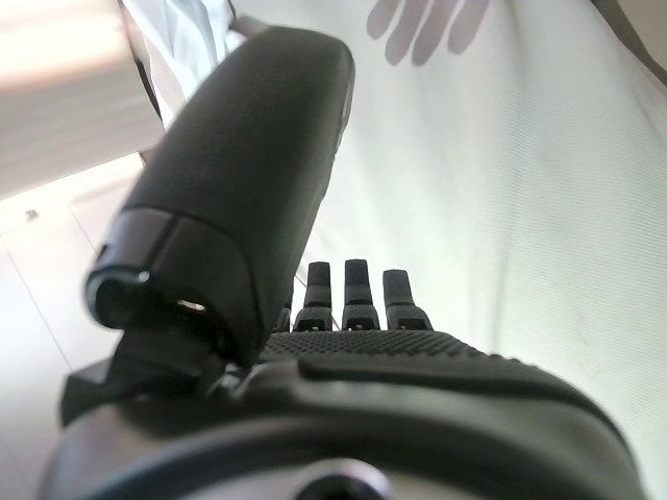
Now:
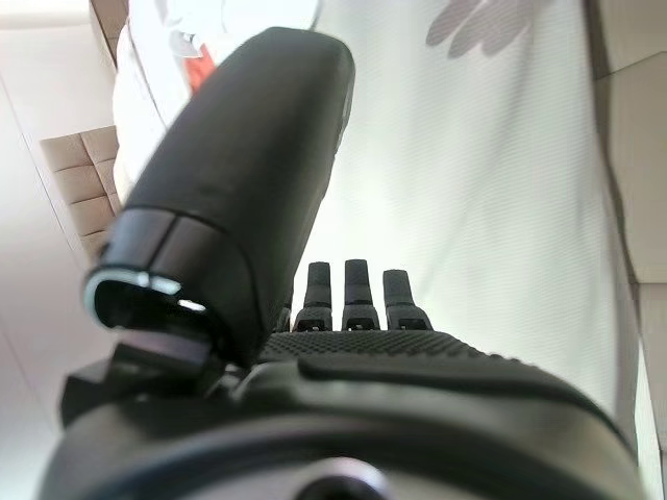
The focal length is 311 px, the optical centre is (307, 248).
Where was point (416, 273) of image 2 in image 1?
[482, 244]
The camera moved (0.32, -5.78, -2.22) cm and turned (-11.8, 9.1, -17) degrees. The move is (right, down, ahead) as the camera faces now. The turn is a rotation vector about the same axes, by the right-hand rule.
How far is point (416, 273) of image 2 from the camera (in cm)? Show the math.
Same point in image 1: (482, 244)
Lens distortion: small
Without the rotation = (482, 244) rotated by (11.8, -9.1, 17) degrees = (427, 224)
Disparity in y = 224 - 273 = -49 px
Pixels from centre = 224 - 248 = -24 px
Depth = (focal length * move down - pixels from centre * move ahead) / disparity = (311 * (-5.78) - (-24) * (-2.22)) / (-49) = (-1797.58 - 53.28) / (-49) = -1850.86 / (-49) = 37.8 cm
